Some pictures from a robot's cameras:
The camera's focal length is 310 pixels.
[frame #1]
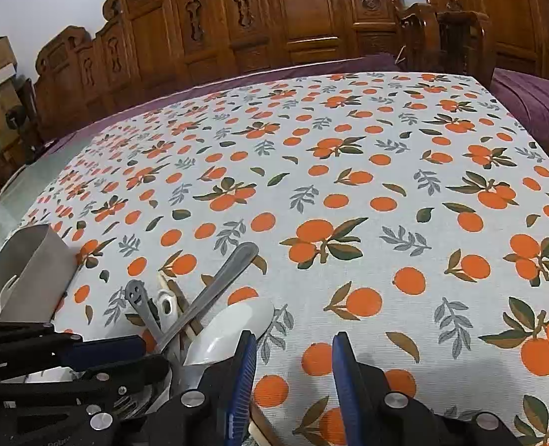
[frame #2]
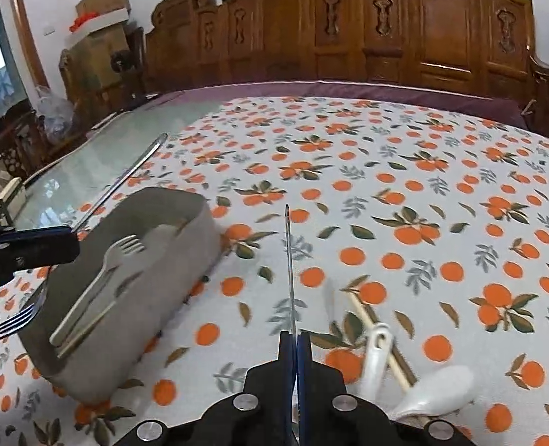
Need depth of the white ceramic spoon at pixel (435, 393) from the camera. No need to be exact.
5 inches

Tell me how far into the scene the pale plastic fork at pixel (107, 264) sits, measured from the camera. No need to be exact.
12 inches

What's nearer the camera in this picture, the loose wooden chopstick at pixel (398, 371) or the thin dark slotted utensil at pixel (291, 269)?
the loose wooden chopstick

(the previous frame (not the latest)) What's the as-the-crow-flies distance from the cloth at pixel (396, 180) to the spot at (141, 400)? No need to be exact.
10 inches

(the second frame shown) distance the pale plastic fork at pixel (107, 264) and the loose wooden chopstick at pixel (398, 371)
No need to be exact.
12 inches

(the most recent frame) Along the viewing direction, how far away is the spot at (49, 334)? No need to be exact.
9 inches

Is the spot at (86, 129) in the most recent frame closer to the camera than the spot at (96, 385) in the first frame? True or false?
false

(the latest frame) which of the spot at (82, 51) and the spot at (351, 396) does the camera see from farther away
the spot at (82, 51)

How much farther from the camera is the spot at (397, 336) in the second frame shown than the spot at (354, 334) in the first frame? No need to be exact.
1 inch

